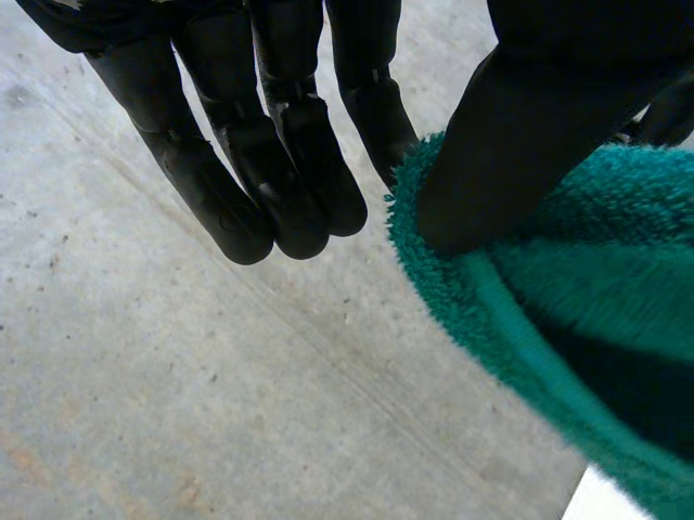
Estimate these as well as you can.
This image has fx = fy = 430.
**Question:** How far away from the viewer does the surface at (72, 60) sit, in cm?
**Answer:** ~67.1 centimetres

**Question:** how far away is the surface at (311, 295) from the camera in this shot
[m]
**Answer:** ~0.623 metres

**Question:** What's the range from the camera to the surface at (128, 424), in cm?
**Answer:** ~53.1 centimetres

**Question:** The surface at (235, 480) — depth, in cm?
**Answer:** ~53.1 centimetres

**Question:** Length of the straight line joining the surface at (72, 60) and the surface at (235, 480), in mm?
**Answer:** ~682 millimetres

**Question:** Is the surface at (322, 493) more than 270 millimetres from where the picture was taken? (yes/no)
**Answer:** Yes

